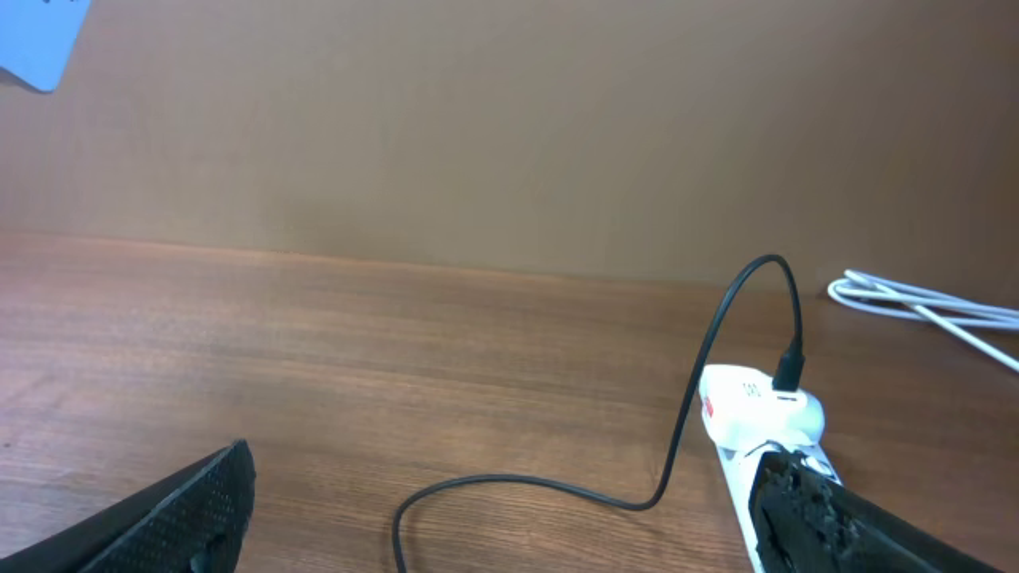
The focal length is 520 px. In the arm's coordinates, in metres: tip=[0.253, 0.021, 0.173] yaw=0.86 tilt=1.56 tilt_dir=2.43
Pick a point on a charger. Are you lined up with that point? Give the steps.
Charger: pixel (765, 408)
Spot straight below the gripper: below the picture
Error right in the picture ≈ 0.171 m
Error up in the picture ≈ 0.195 m
Picture right, in the arm's axes = (cos(yaw), sin(yaw)) = (cos(0.86), sin(0.86)) = (0.652, 0.758)
Picture up, in the arm's axes = (-sin(yaw), cos(yaw)) = (-0.758, 0.652)
Move = error right × picture right + error up × picture up = 0.171 × (0.652, 0.758) + 0.195 × (-0.758, 0.652) = (-0.036, 0.257) m
Target = tip + move = (0.253, 0.021) + (-0.036, 0.257) = (0.217, 0.278) m
Length of the move = √((-0.036)² + 0.257²) = 0.260 m
Lined up (within 0.02 m)? 0.260 ≥ 0.02, so no
